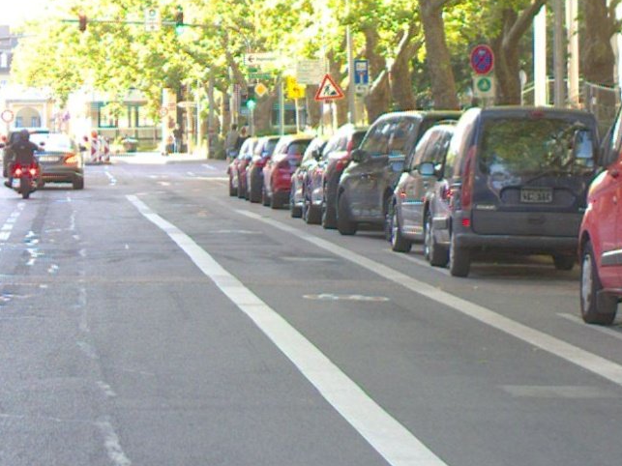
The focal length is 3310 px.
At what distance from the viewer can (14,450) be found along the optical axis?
14643 mm

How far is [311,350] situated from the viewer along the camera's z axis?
20408 millimetres

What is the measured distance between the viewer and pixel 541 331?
74.7 feet

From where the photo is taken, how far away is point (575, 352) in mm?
20748
